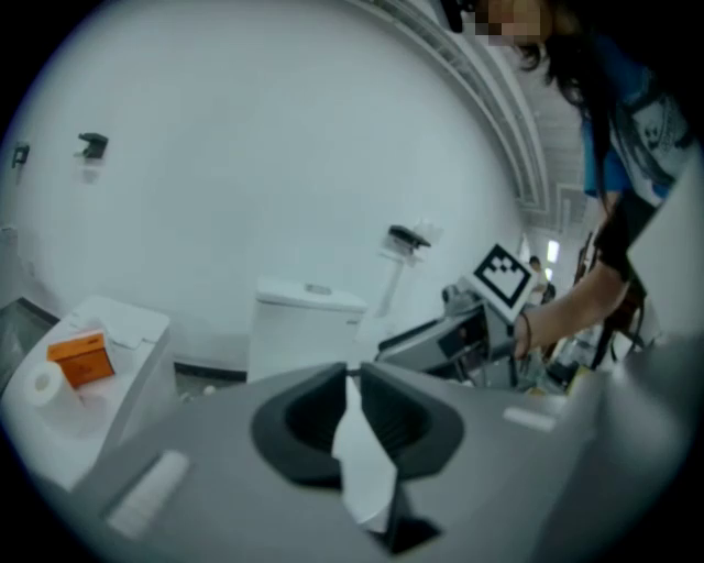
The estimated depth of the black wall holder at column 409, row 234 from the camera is 87 centimeters.
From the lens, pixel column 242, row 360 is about 75 centimeters away.
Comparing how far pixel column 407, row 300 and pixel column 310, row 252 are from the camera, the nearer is pixel column 310, row 252.
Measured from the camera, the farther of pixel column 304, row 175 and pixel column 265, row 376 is pixel column 304, row 175.
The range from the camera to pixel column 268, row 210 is 63 centimeters.
